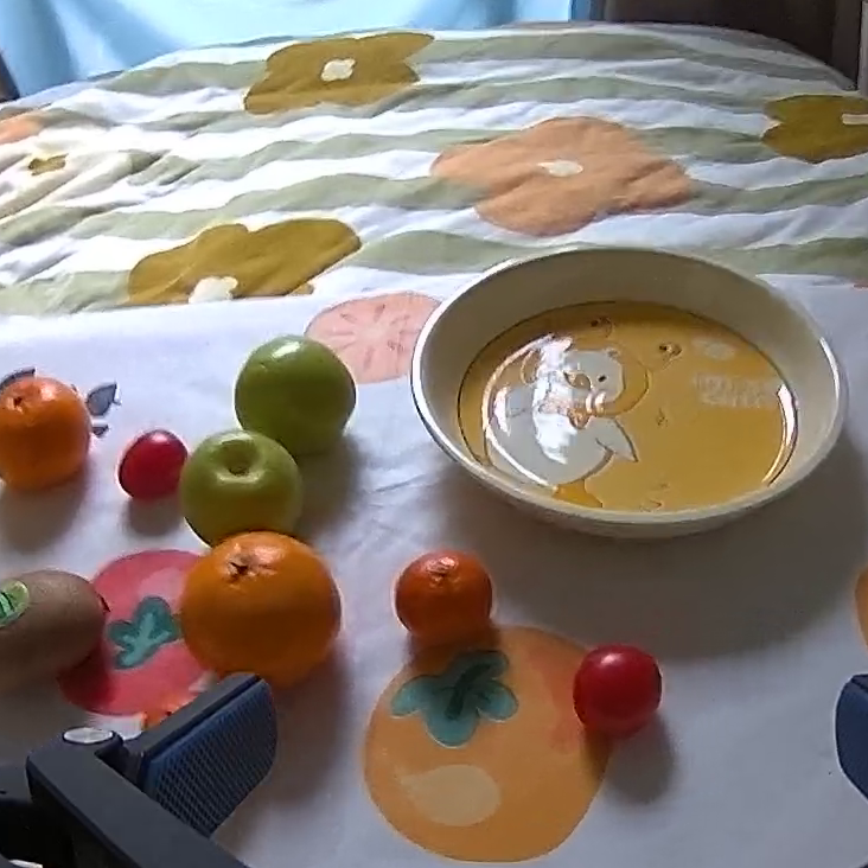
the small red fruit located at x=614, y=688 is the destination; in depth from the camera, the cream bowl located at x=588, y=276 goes closer
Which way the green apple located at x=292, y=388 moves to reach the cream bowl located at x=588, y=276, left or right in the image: right.
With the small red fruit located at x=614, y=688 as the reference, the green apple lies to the left in the picture.
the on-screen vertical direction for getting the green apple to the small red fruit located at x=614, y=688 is down
